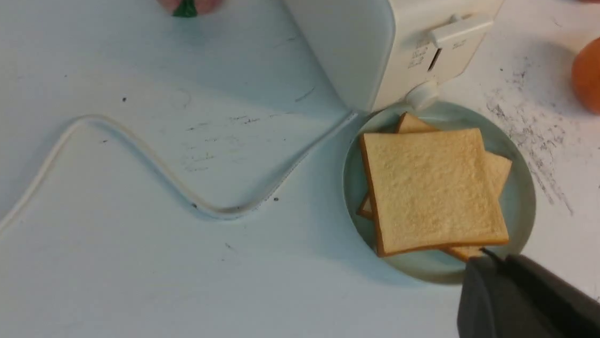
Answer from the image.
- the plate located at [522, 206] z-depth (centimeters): 45.1
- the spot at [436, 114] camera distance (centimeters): 48.2
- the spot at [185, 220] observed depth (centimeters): 43.9
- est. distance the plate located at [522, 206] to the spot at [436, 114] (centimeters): 11.9
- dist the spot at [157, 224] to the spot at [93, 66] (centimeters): 17.8
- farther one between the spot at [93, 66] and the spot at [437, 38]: spot at [93, 66]
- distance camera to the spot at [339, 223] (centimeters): 44.8
